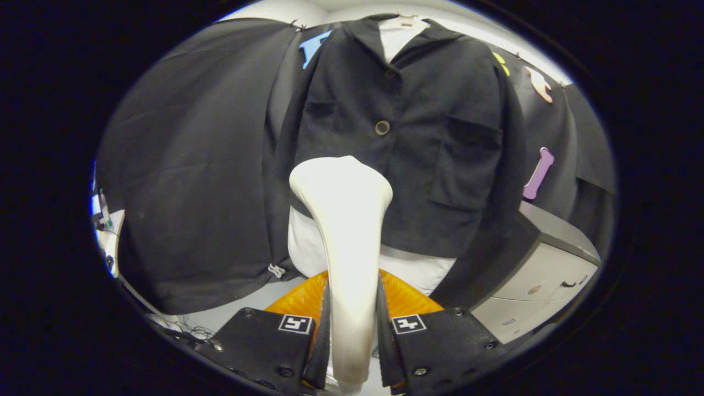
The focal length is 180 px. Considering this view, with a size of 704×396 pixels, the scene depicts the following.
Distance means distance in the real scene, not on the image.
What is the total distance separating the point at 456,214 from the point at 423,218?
0.163ft

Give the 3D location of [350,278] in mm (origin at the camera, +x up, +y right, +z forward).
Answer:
(-60, -5, 107)

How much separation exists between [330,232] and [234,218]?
88.0cm

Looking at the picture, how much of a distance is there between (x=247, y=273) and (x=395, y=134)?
1.287 m

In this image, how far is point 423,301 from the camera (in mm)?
85

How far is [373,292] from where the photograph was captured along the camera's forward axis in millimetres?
103

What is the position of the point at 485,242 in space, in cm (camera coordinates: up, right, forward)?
(-9.0, 23.7, 25.2)

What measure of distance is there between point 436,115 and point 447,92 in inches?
2.10

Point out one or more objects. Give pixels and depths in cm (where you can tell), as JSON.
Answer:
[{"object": "round button", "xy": [382, 127], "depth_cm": 22.9}, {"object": "white garment steamer", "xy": [346, 231], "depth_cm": 12.5}, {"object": "white form", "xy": [401, 33]}, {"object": "black buttoned jacket", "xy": [418, 149], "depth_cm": 21.9}, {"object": "grey cabinet", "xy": [544, 275]}]

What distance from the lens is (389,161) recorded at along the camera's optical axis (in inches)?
9.33

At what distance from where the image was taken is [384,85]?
0.212m

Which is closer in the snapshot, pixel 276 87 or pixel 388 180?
pixel 388 180

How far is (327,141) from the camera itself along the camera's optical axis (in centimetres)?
26.9

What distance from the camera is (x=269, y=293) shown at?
1.035 meters

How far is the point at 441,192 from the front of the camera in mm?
223

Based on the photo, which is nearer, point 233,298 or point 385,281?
point 385,281

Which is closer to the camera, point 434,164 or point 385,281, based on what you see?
point 385,281

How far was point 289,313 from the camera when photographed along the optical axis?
7.2cm
